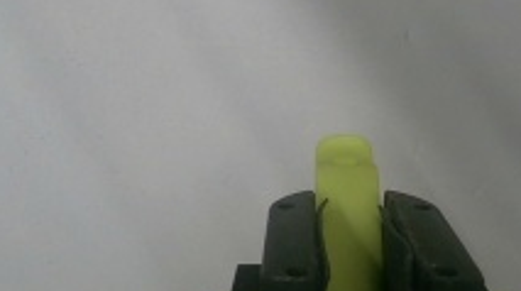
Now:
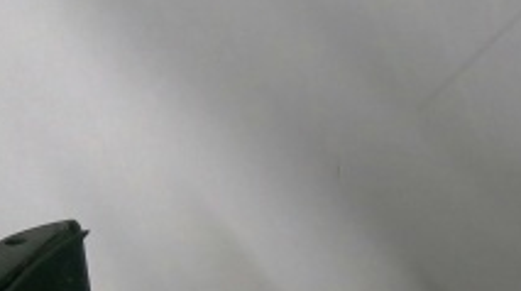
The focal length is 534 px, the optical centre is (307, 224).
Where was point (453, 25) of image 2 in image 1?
out of view
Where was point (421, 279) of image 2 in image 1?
[459, 126]
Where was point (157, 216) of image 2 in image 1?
[257, 51]
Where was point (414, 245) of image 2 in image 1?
[458, 99]
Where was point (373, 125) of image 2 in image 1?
out of view
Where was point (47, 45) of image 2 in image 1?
out of view
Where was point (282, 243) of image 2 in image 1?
[354, 84]
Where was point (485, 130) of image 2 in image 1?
out of view
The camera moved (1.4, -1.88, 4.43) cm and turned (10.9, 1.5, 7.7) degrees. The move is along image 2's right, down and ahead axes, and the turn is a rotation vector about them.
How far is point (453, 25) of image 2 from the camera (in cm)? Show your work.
In image 1: out of view, so can't triangulate
Estimated depth ~ 15.7 cm
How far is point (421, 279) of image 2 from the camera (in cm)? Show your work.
In image 1: (459, 126)
Lens distortion: small
Without the rotation = (459, 126) rotated by (-10.9, -1.5, -7.7) degrees = (434, 211)
Parallax in y = 211 - 279 = -68 px
Pixels from centre = 211 - 224 = -13 px
Depth = (focal length * move down - pixels from centre * move ahead) / parallax = (534 * (-1.88) - (-13) * 4.43) / (-68) = (-1003.92 - (-57.59)) / (-68) = -946.33 / (-68) = 13.9 cm
